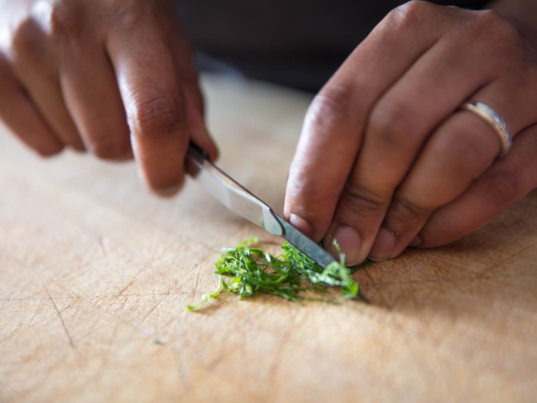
Operator: What's the front-to-back distance from the silver ring at pixel (492, 123) to the surface at (313, 1), relative to the camera?
Robot: 15.6 cm
Operator: Checking: how far is the knife from my camera right now?
Robot: 24.9 cm
Operator: what is distance of the surface at (245, 334) to the camera
Robot: 21.5 cm
Operator: So is the small pile of chopped herbs further from the camera than 10 cm, would you say? (yes/no)
Robot: Yes
Operator: how far away is the surface at (503, 171) from the camera in this shot
Robot: 22.4 cm
